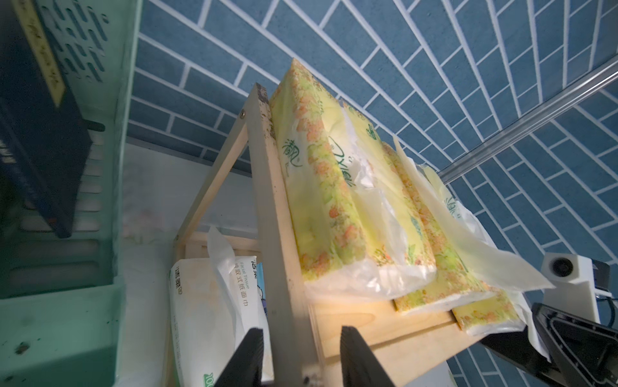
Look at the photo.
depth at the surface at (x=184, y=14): 0.24m
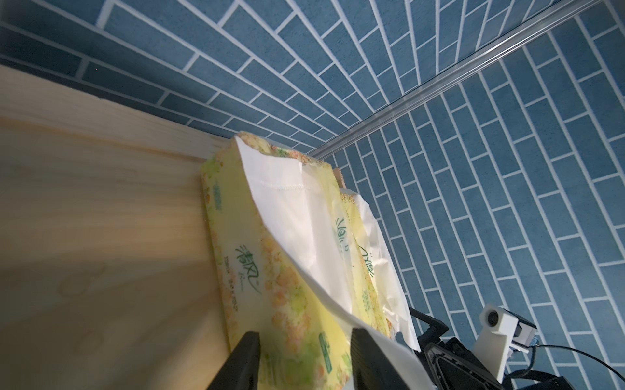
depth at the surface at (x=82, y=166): 0.09m
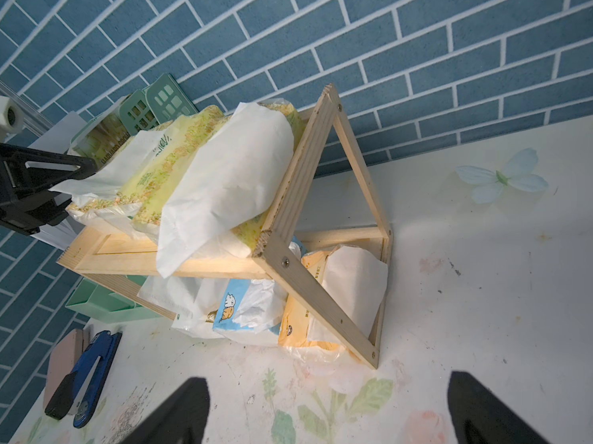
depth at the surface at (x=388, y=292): 0.35m
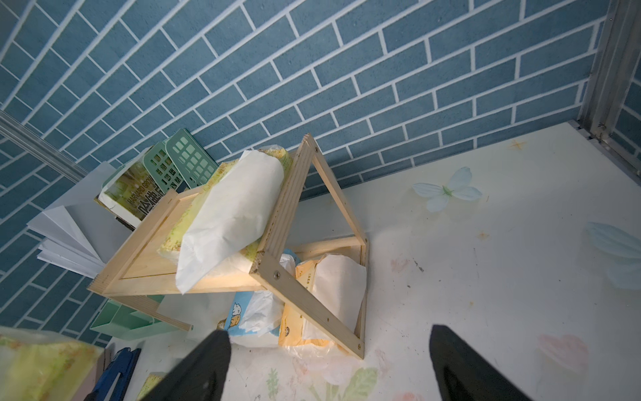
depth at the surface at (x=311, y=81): 0.43m
